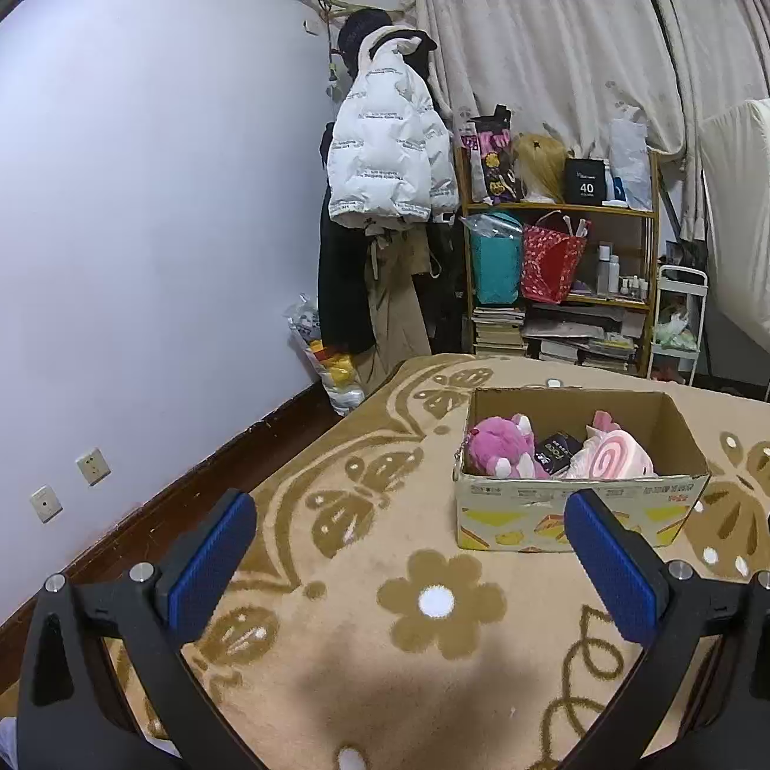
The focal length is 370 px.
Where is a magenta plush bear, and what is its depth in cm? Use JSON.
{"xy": [494, 445], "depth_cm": 29.3}
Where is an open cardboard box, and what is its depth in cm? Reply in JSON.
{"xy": [519, 516], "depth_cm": 30.4}
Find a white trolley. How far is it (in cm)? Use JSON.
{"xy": [676, 320], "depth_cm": 104.4}
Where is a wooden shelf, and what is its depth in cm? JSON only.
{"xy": [605, 301], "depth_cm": 111.9}
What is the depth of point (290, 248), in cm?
124.2
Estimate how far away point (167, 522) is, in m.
0.94
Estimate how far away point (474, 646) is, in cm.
24.8
